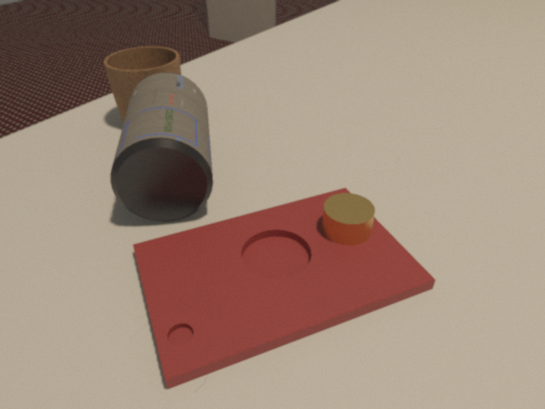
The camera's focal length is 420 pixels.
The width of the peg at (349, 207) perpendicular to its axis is 3cm.
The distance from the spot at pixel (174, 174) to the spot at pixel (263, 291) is 10cm.
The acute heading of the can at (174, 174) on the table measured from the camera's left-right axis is 81 deg.
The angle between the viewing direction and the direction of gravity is 52 deg.
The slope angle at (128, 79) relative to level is 89 deg.
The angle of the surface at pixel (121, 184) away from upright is 0 deg.
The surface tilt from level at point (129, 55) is 89 deg.
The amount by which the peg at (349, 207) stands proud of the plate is 2cm.
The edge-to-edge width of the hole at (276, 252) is 4cm.
